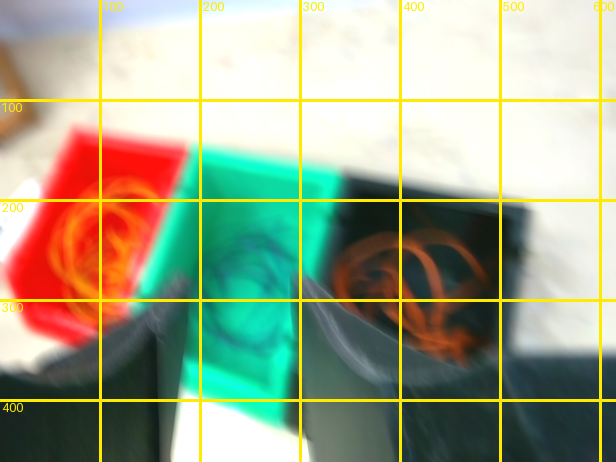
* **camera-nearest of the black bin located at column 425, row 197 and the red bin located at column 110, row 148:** The black bin.
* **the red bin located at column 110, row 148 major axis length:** 7.2 in.
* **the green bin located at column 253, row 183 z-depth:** 13.2 in.
